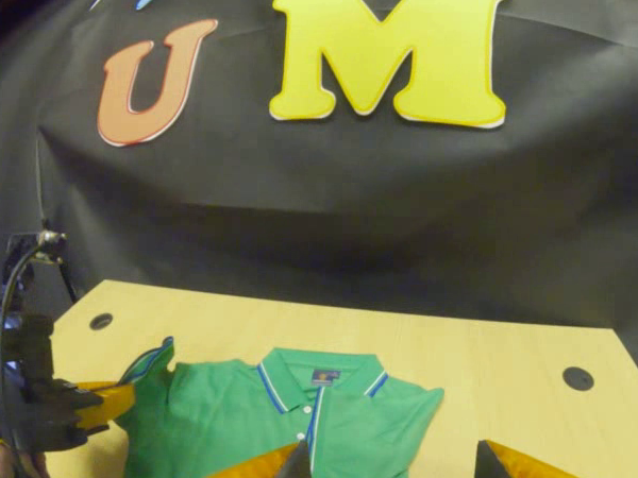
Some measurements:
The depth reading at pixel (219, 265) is 692 mm.
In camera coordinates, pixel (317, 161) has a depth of 522 mm.
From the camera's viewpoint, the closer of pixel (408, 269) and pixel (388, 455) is pixel (388, 455).
